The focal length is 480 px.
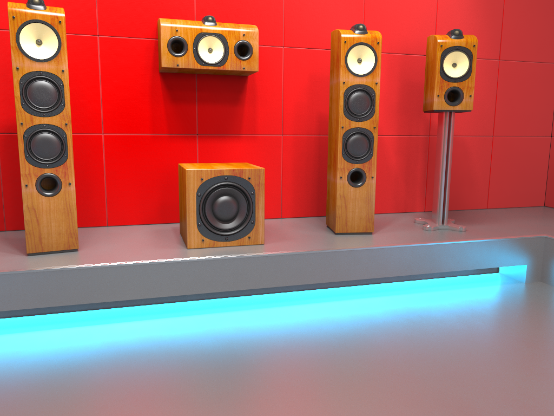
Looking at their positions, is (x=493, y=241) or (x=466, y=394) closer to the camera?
(x=466, y=394)

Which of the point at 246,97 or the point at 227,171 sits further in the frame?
the point at 246,97

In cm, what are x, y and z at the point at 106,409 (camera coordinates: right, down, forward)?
(-48, 57, 136)

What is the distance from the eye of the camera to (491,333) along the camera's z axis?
74.6 inches

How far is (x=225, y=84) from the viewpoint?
8.83ft

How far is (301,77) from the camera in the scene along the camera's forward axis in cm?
281

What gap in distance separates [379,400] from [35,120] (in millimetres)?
1668

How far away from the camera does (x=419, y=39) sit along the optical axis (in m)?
2.99

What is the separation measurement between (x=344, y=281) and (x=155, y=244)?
0.96 m

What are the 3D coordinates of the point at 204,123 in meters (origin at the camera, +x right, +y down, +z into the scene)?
(-0.41, -0.48, 2.69)

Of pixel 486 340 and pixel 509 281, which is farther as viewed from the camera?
pixel 509 281

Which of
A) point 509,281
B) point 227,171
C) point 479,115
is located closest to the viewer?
point 227,171

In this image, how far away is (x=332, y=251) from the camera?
7.11 ft

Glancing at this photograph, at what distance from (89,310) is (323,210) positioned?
148cm

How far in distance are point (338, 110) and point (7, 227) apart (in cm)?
180

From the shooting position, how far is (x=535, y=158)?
3.40 m

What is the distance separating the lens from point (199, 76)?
2644 millimetres

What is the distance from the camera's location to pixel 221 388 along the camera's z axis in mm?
1475

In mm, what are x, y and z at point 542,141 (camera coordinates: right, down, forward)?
(1878, -468, 3388)

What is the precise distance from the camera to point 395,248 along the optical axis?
226 centimetres

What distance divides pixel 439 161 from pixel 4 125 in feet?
7.47

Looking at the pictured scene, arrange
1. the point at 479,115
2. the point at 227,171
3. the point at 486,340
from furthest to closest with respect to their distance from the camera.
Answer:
the point at 479,115
the point at 227,171
the point at 486,340

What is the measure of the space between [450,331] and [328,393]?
711 millimetres
